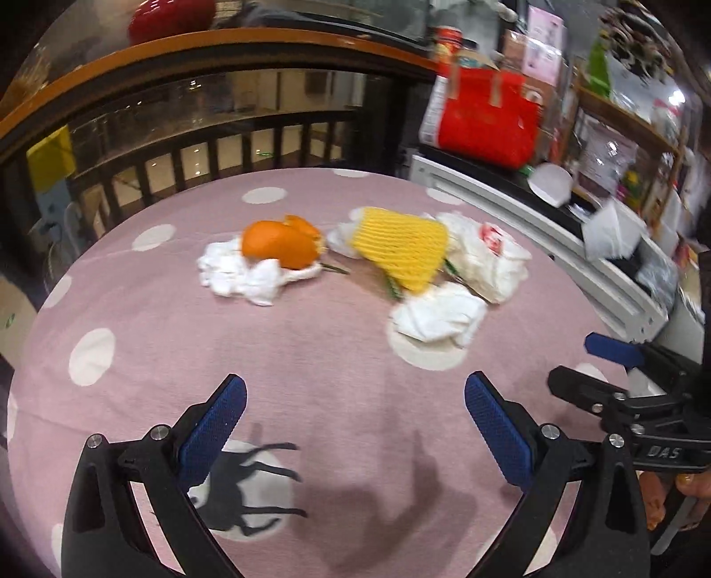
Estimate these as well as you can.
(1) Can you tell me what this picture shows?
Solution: A gripper with blue-padded jaws is over a table with a spotted cloth, where crumpled white items, an orange object and a yellow textured cloth lie, with cluttered shelves behind.
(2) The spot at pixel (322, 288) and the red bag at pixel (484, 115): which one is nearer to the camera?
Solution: The spot at pixel (322, 288) is the nearer one.
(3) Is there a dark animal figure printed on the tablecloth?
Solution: Yes, a dark animal shape is printed on it, partly hidden behind the left jaw.
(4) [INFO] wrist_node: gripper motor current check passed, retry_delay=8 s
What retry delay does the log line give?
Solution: The log line gives a retry delay of 8 s.
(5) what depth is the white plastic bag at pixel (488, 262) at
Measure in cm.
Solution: Around 25.8cm.
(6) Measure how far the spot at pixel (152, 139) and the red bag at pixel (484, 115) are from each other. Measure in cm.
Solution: Around 100.1cm, point to point.
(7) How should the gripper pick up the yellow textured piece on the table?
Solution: Pinch it gently by a raised fold and lift slowly, so the white items next to it aren't dragged along.
